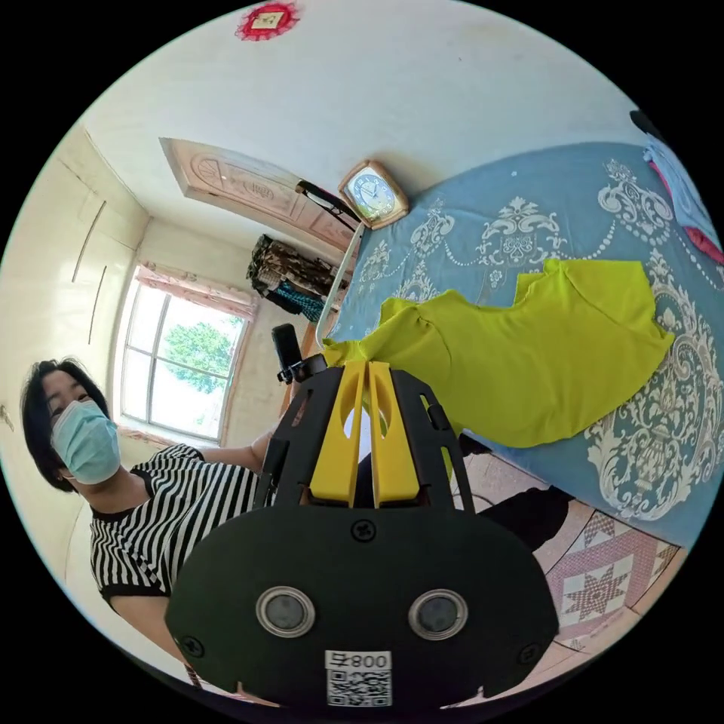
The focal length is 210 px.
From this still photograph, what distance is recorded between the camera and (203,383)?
283.3cm

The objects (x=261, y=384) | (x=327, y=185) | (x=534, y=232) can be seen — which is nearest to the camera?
(x=534, y=232)

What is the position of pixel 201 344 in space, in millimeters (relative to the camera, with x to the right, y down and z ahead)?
(-2491, -330, 2664)

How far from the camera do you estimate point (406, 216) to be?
885 mm

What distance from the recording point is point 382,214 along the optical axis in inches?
39.42

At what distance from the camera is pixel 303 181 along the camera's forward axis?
101.5 centimetres

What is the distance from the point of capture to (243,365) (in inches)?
114.56

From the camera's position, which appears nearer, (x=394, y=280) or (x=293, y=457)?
(x=293, y=457)

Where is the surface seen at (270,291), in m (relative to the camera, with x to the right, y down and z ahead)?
(-1.231, -0.971, 2.509)

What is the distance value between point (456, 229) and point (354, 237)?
0.73 m

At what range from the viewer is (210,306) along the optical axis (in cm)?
239.9

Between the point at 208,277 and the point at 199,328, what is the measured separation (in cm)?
76.8

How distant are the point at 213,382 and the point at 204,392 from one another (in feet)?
0.81

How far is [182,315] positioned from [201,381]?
1.09 m

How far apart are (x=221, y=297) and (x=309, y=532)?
3.28 meters

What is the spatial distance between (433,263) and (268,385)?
3.12 meters

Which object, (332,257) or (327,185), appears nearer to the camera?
(327,185)

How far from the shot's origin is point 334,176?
2.968 ft

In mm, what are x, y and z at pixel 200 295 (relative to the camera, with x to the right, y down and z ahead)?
(-2286, -981, 2320)

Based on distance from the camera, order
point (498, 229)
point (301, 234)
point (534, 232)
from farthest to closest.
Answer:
point (301, 234) > point (498, 229) > point (534, 232)

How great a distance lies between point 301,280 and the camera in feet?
7.01

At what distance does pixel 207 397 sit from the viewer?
291.0 cm

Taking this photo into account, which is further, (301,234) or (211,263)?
(211,263)
